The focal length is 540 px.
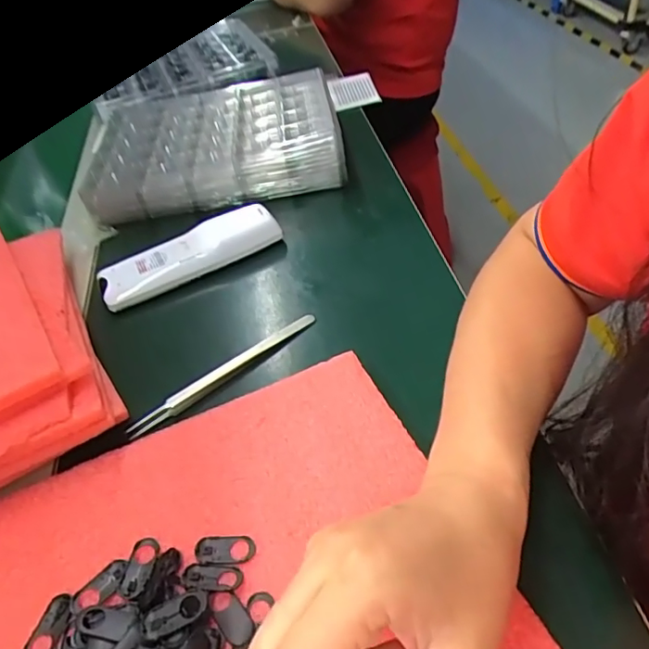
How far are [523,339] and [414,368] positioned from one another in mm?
118

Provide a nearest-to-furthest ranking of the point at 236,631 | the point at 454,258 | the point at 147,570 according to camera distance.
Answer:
the point at 236,631 < the point at 147,570 < the point at 454,258

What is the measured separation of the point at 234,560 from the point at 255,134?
1.416 feet

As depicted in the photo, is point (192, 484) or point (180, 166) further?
point (180, 166)

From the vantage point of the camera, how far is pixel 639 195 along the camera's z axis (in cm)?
25.4

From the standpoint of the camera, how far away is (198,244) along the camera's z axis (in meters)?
0.471

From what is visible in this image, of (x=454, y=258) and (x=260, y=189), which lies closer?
(x=260, y=189)

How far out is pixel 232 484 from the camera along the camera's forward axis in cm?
31.8

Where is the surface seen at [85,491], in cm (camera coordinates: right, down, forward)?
(-14.2, 10.0, 32.4)

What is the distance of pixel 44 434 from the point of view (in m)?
0.314

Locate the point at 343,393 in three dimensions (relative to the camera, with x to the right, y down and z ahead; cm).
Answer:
(1.2, 4.5, 35.3)

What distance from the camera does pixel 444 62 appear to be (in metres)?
1.131

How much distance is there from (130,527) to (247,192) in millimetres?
336

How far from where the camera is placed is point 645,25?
2.273 metres

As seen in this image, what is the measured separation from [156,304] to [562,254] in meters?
0.325

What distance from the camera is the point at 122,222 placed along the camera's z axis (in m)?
0.546

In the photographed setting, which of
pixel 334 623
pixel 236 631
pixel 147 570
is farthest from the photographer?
pixel 147 570

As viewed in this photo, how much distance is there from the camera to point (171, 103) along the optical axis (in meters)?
0.680

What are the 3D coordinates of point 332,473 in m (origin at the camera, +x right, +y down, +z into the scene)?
(0.005, 0.086, 0.315)

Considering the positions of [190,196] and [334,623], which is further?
[190,196]

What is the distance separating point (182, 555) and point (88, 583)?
4.9 centimetres

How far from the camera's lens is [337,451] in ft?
1.061

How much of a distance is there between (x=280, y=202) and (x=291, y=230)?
0.031m
